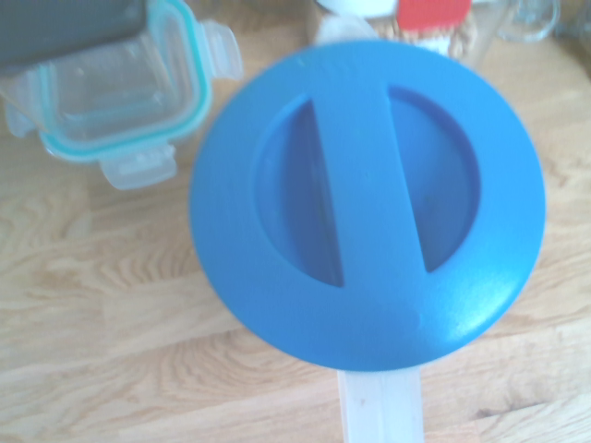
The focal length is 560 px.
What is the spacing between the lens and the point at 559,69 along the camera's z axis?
1.566 feet

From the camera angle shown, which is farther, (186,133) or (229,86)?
(229,86)

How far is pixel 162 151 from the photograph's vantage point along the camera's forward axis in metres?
0.411

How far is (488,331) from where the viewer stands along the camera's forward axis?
41.9 centimetres

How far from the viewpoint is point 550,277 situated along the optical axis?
42.9 cm

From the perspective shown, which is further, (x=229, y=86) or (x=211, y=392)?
(x=229, y=86)

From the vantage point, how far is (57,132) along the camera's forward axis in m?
0.409

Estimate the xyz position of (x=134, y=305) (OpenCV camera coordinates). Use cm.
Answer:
(-12.4, 6.8, 43.1)

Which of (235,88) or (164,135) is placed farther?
(235,88)

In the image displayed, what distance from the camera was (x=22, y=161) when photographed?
46.9 cm

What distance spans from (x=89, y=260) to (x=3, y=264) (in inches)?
2.66

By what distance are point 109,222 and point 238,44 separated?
7.45 inches

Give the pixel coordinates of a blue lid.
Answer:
(367, 202)

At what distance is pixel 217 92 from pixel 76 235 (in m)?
0.166

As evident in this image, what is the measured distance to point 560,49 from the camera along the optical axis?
1.583 feet

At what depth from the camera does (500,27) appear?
1.596ft

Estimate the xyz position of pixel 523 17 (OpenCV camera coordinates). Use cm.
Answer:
(19.7, -17.3, 49.1)

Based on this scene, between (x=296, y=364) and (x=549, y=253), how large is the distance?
0.695ft
